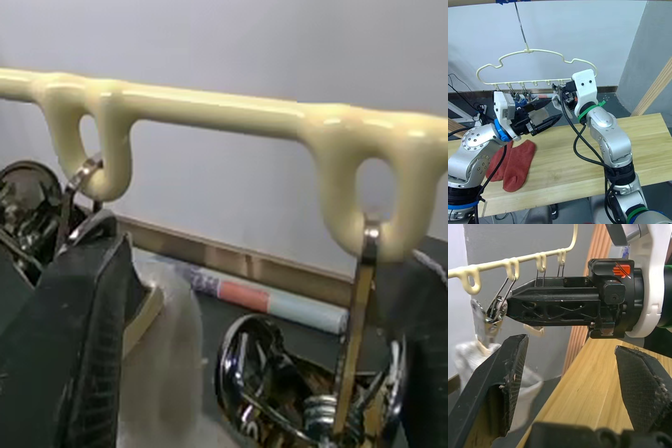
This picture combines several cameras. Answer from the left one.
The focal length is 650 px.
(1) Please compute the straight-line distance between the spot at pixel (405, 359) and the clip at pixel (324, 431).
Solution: Roughly 2.0 centimetres
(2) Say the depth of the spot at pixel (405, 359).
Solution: Roughly 8.5 centimetres
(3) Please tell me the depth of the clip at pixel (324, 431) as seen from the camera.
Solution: Roughly 9.7 centimetres
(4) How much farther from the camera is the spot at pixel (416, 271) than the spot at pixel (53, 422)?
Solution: Roughly 2.1 centimetres
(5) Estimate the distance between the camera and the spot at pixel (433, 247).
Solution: Roughly 8.5 centimetres
